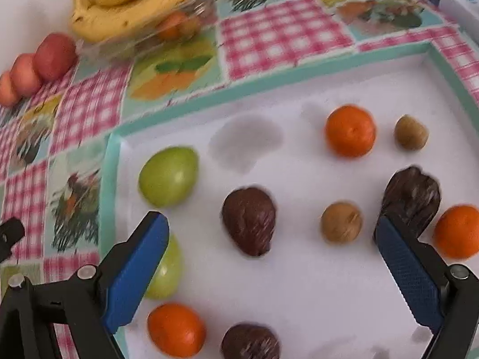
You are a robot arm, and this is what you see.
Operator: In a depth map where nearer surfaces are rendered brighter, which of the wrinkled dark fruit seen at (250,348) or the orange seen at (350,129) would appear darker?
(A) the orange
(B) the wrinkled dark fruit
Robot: A
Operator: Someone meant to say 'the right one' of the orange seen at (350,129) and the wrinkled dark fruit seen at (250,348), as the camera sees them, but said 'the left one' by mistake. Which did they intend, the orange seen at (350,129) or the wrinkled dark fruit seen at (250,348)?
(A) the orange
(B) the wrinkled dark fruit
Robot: A
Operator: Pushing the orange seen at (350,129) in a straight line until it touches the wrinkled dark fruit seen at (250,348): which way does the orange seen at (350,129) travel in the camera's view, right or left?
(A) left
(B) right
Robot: A
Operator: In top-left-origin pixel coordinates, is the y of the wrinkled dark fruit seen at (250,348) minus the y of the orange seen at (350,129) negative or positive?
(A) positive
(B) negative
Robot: A
